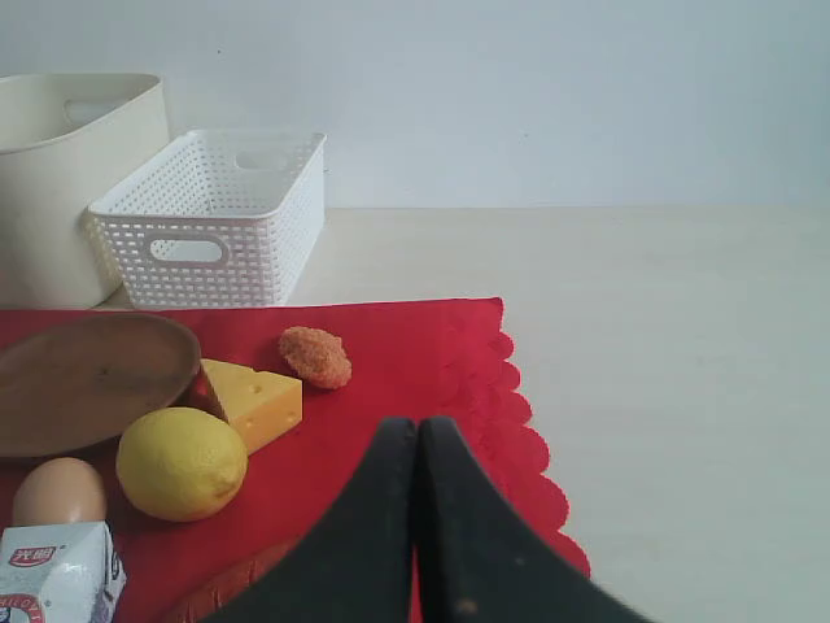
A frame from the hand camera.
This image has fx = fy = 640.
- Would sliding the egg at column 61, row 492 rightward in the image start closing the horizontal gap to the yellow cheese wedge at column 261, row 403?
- Yes
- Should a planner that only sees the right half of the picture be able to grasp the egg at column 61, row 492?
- No
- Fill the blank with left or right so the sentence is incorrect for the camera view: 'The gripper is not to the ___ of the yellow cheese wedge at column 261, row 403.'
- Right
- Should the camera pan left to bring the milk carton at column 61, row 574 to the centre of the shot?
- Yes
